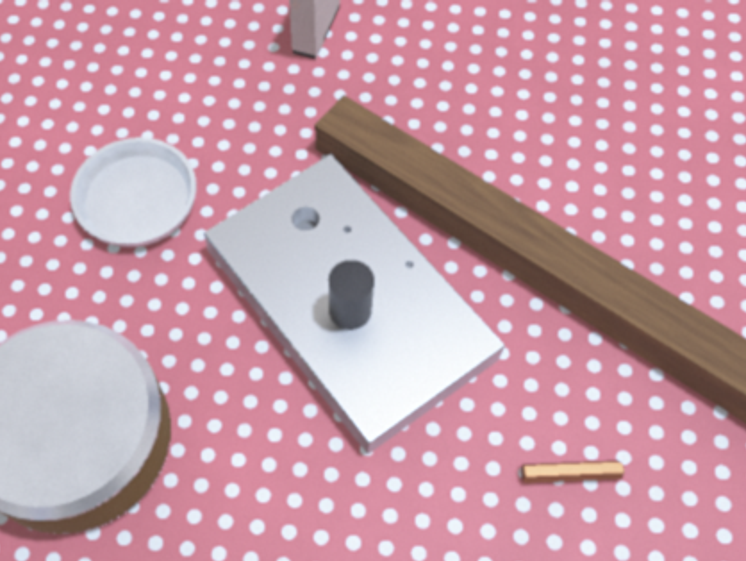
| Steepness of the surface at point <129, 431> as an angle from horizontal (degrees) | 0 |
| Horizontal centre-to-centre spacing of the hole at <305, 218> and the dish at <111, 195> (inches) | 3.4 |
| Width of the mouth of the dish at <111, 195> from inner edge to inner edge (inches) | 2.2 |
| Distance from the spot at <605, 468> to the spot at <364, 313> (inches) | 4.6 |
